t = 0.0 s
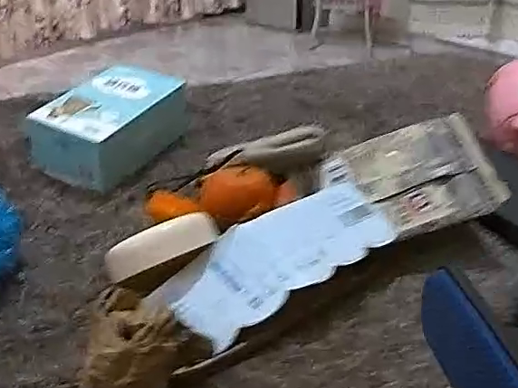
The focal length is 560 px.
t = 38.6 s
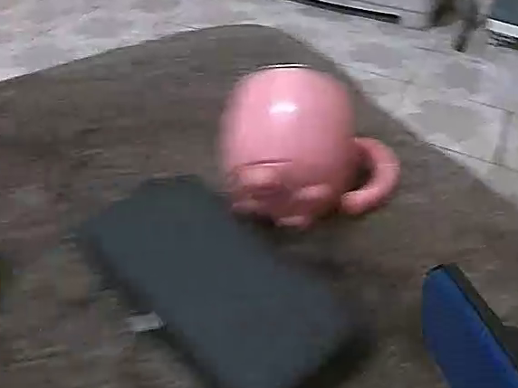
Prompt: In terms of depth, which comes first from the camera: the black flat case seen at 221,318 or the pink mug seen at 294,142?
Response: The black flat case

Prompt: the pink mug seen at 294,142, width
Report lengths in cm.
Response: ~8.1 cm

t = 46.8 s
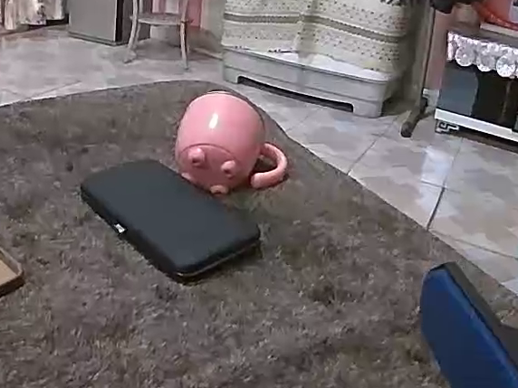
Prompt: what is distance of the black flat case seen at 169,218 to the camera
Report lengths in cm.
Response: ~42.6 cm

